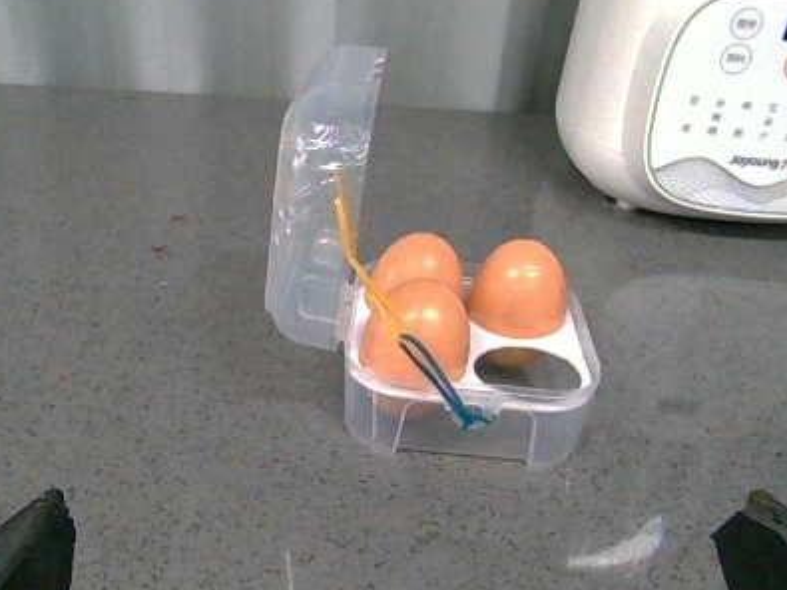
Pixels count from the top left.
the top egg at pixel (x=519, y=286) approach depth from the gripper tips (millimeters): 222
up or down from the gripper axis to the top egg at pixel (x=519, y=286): down
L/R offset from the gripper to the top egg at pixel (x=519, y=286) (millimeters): right: 72
